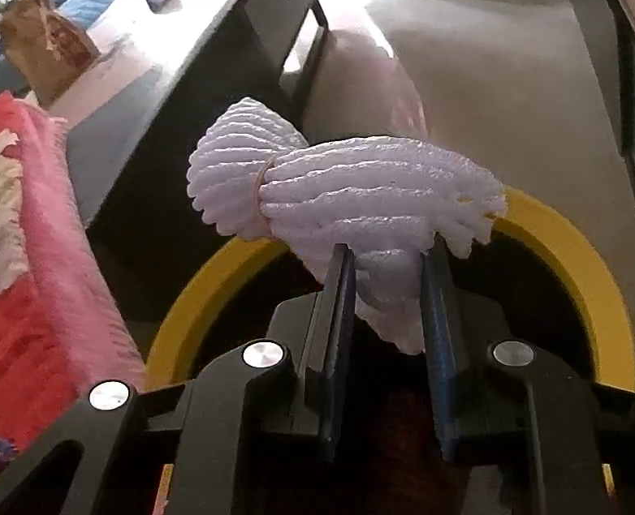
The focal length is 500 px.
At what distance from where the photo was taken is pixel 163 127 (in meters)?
0.764

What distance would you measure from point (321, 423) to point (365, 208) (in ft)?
0.211

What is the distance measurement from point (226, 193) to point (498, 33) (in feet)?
4.259

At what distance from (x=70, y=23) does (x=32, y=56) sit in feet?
0.437

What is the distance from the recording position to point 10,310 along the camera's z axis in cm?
30.3

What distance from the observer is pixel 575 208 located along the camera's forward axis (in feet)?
2.676

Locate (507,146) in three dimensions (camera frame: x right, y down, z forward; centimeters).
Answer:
(39.4, -22.3, 97.0)

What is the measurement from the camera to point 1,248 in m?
0.351

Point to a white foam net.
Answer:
[349, 186]

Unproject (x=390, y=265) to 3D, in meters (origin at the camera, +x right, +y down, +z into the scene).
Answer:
(0.018, 0.002, 0.123)

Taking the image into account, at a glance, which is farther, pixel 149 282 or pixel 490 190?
pixel 149 282

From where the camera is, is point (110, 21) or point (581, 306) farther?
point (110, 21)

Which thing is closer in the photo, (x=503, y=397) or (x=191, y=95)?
(x=503, y=397)

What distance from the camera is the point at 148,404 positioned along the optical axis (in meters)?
0.080

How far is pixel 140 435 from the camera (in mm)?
74

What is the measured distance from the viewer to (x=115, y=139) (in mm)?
746

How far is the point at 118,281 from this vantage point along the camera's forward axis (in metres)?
0.669

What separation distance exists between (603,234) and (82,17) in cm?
172.6

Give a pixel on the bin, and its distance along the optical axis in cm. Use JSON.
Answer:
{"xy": [585, 268], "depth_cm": 22.3}
